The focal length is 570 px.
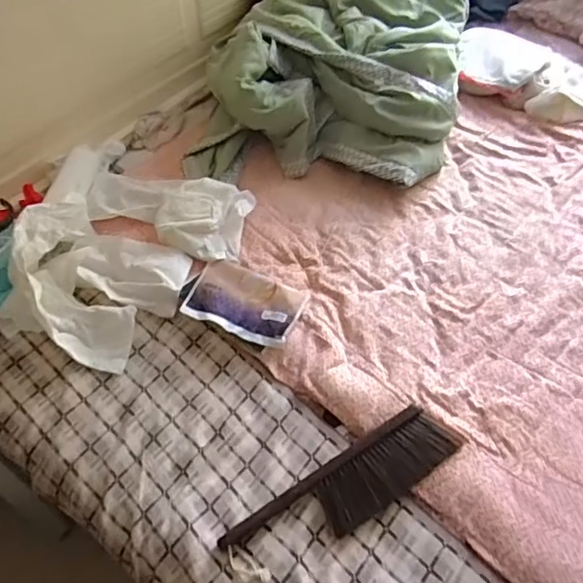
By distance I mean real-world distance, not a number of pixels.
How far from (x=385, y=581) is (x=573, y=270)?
27.12 inches

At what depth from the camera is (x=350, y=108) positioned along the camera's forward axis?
49.11 inches

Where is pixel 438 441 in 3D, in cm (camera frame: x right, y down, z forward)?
(22.3, 22.8, 88.0)

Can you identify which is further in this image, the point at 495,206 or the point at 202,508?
the point at 495,206

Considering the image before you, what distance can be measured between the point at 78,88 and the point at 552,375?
3.567ft

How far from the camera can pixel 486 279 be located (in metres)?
1.097

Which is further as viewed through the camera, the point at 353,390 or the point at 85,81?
the point at 85,81

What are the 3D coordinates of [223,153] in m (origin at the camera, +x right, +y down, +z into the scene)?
(-0.155, -0.315, 1.270)

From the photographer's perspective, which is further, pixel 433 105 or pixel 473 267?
pixel 433 105

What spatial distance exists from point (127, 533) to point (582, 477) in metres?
0.670

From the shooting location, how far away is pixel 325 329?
1.010 metres

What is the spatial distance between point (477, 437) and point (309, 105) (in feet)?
2.481

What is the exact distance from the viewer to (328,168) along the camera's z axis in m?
1.284

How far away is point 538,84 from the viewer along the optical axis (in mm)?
1401

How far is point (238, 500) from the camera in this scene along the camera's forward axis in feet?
2.757

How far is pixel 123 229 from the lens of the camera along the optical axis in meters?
1.128

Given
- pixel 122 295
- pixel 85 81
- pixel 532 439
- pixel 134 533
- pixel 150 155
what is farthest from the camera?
pixel 150 155

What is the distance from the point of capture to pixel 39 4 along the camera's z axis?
1.043m

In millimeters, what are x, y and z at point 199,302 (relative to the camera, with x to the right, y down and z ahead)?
(-165, 19, 1006)

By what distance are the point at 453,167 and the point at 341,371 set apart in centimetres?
62.0

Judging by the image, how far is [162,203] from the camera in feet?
3.726

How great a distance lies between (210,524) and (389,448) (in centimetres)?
28.3

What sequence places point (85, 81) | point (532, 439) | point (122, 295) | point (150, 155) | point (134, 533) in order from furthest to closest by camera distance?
point (150, 155)
point (85, 81)
point (122, 295)
point (532, 439)
point (134, 533)
